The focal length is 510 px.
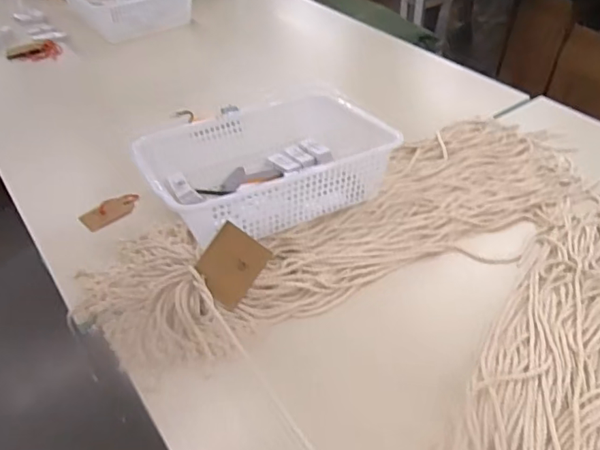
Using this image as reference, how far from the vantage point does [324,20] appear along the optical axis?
1.813m

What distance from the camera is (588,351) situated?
28.61 inches

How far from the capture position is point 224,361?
75.0 cm

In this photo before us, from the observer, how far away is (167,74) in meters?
1.725

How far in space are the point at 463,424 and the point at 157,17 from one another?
1558 millimetres

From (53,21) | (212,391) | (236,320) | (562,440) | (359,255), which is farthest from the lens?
(53,21)

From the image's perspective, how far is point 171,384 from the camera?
72.3cm

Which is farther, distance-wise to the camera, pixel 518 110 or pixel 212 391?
pixel 518 110

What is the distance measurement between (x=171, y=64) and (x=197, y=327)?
1234 mm

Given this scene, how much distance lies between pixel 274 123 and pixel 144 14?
2.191 feet

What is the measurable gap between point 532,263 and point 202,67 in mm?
1354

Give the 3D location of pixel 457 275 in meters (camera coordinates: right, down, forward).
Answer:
(0.273, 0.087, 0.883)

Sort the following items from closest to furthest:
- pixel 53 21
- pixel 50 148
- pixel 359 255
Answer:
pixel 359 255
pixel 50 148
pixel 53 21

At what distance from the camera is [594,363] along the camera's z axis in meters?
0.715

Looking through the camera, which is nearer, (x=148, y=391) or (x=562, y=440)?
(x=562, y=440)

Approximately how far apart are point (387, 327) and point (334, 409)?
0.157 m

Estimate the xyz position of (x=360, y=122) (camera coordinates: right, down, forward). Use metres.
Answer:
(0.120, -0.204, 1.009)

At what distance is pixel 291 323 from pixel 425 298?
0.238 meters

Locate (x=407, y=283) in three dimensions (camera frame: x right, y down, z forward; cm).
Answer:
(18.4, 10.0, 87.0)

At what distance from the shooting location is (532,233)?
3.060 feet

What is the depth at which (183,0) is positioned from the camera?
5.551ft

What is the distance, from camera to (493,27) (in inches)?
101.70

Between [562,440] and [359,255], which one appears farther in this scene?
[359,255]
